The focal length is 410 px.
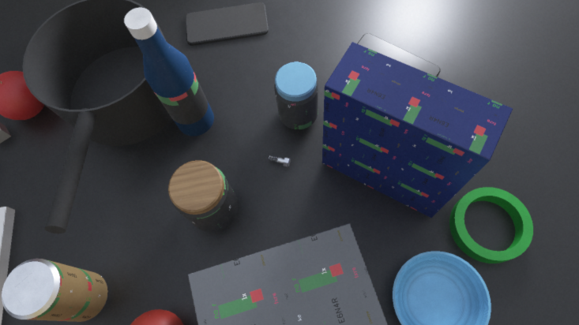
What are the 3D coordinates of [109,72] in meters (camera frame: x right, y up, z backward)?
(-0.309, 0.154, -0.704)

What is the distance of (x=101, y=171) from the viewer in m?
0.637

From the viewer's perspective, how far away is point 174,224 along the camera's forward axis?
23.51 inches

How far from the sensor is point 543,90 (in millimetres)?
644

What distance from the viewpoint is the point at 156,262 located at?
22.73 inches

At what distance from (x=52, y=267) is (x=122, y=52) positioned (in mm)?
404

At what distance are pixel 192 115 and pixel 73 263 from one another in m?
0.271

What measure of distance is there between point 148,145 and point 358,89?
376mm

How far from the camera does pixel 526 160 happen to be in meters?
0.602

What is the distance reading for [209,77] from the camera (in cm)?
69.2

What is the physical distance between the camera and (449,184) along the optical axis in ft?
1.529

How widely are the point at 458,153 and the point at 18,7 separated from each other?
829mm

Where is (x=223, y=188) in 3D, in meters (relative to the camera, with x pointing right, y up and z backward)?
(-0.083, -0.033, -0.517)

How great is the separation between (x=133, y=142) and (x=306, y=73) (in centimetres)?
29.8

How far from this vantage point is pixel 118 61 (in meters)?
0.711

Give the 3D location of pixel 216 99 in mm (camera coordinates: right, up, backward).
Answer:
(-121, 103, -674)

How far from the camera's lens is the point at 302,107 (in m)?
0.578

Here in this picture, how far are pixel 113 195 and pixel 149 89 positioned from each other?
0.174 meters
